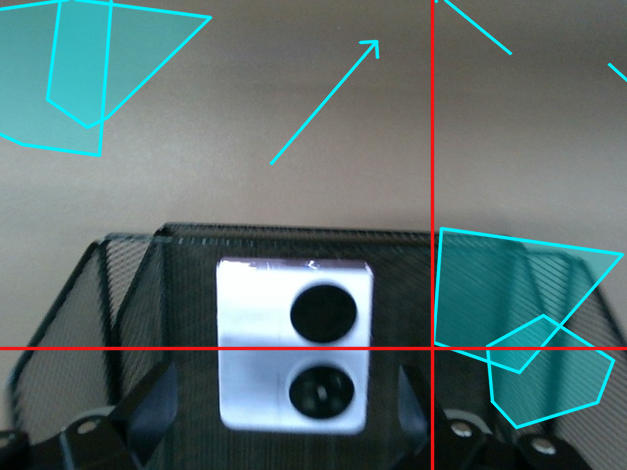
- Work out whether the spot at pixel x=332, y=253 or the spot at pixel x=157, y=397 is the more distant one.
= spot at pixel x=332, y=253
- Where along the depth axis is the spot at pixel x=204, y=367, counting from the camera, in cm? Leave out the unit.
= 27.3
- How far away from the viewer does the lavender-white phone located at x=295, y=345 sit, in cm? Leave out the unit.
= 23.7
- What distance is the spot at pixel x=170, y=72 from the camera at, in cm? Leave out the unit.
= 25.1
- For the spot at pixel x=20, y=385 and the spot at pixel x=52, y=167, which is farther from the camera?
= spot at pixel x=52, y=167
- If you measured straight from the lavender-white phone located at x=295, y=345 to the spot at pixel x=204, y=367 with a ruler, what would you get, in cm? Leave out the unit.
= 8.1
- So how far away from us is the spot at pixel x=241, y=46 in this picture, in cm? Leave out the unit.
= 24.7
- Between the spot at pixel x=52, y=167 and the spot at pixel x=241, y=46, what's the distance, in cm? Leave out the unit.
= 15.5
